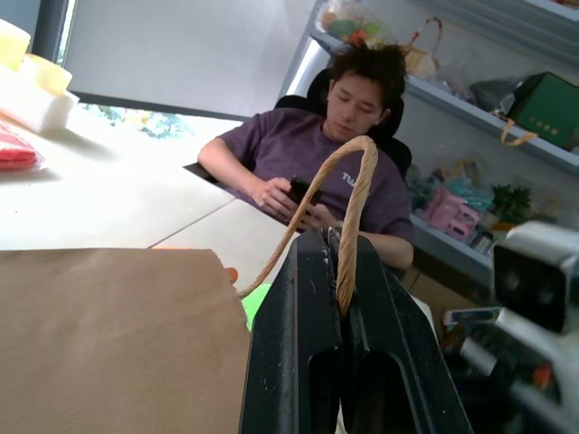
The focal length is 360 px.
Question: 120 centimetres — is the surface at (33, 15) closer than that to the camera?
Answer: Yes.

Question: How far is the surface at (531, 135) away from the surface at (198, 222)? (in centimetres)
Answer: The distance from the surface at (531, 135) to the surface at (198, 222) is 127.1 centimetres.

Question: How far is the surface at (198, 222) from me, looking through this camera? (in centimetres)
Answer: The z-distance from the camera to the surface at (198, 222) is 53.1 centimetres.

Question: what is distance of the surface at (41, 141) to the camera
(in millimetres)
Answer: The distance between the lens and the surface at (41, 141) is 506 millimetres.

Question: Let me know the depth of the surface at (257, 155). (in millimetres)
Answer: The surface at (257, 155) lies at roughly 1044 millimetres from the camera.

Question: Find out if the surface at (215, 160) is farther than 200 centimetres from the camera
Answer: No.

